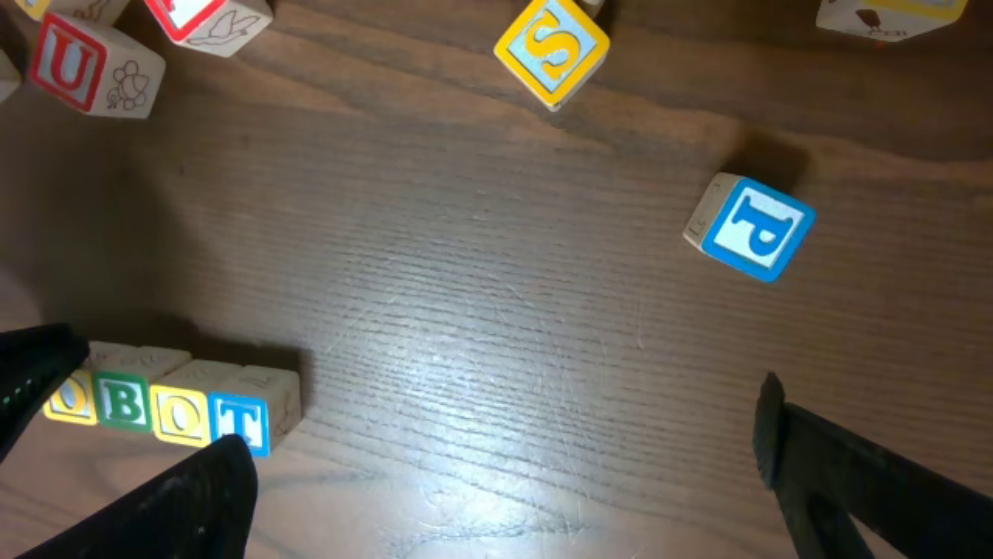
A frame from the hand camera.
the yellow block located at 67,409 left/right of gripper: Left.
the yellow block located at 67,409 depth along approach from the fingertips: 12 cm.
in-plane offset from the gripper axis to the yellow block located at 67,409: 21 cm to the left / 9 cm down.
